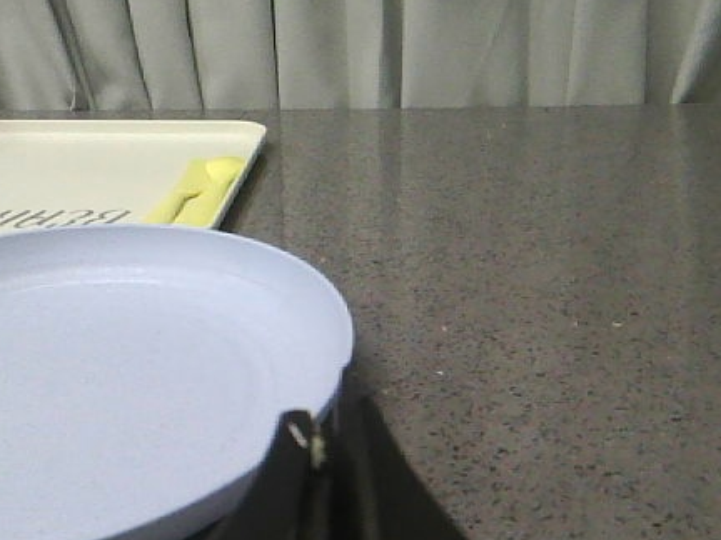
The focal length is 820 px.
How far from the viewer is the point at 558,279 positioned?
405 millimetres

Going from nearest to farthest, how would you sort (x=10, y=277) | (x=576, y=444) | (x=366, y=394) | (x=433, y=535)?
(x=433, y=535)
(x=576, y=444)
(x=366, y=394)
(x=10, y=277)

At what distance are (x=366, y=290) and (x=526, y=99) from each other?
1.388 feet

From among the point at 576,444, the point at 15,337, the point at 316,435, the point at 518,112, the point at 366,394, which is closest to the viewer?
the point at 316,435

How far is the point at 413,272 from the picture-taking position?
413 millimetres

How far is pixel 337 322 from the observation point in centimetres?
30.4

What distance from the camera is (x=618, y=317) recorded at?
1.208ft

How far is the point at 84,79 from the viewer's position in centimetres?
75.4

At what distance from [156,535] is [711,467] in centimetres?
17.6

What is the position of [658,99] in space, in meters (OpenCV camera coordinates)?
(0.268, -0.155, 0.757)

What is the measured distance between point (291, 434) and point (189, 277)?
0.279m

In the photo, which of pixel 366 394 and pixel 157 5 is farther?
pixel 157 5

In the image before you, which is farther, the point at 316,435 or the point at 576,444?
the point at 576,444

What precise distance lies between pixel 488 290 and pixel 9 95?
1.894 feet

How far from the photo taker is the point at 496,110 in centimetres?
72.5

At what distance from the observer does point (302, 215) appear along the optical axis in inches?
19.34

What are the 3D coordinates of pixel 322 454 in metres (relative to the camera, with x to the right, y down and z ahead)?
(-0.004, 0.022, 0.098)

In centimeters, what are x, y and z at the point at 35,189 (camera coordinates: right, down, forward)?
(-21.6, -5.4, 53.7)

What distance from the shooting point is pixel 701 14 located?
0.708 metres

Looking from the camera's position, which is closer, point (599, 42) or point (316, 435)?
point (316, 435)

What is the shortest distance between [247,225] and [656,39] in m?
0.450

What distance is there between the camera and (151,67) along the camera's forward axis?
29.48 inches

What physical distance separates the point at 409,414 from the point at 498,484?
0.046m
